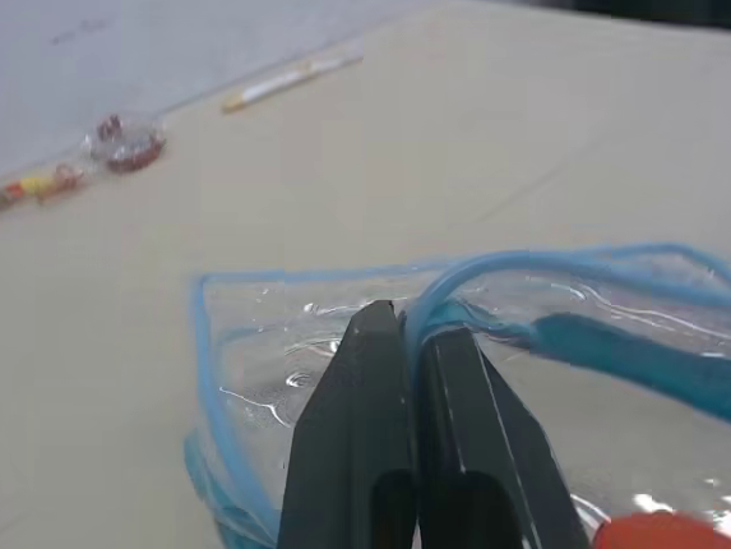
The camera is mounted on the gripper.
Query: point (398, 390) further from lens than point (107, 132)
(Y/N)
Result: N
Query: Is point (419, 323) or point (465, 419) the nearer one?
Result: point (465, 419)
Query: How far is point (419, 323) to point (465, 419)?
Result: around 2.5 cm
